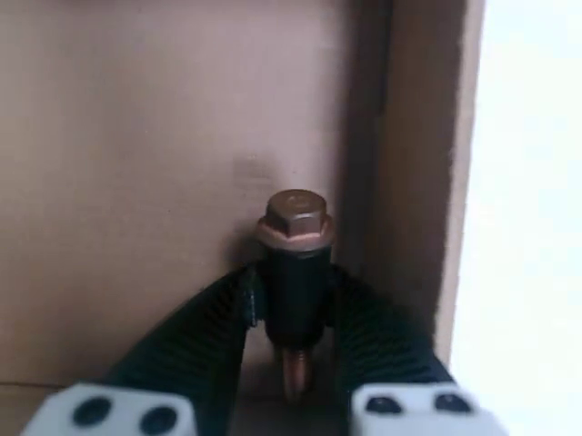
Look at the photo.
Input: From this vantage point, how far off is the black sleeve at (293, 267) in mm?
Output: Roughly 114 mm from the viewpoint.
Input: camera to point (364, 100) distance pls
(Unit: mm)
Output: Approximately 144 mm.
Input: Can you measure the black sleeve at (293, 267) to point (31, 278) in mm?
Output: Somewhere around 114 mm.
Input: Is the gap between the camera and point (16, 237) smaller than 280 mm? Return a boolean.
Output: true
